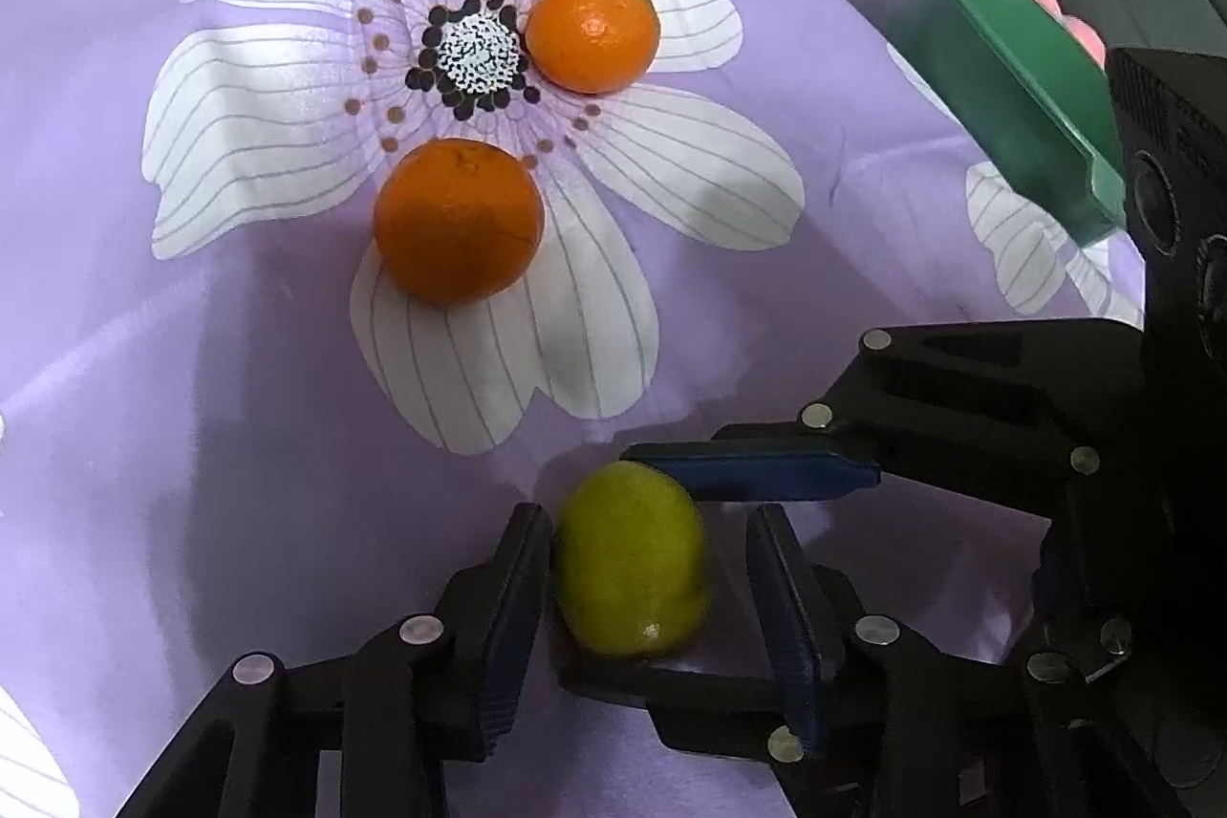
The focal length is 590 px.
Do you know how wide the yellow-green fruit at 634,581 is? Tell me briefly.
That'd be about 0.030 m.
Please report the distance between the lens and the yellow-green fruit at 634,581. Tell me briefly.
I'd say 0.104 m.
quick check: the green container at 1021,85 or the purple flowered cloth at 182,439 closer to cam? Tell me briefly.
The purple flowered cloth, I think.
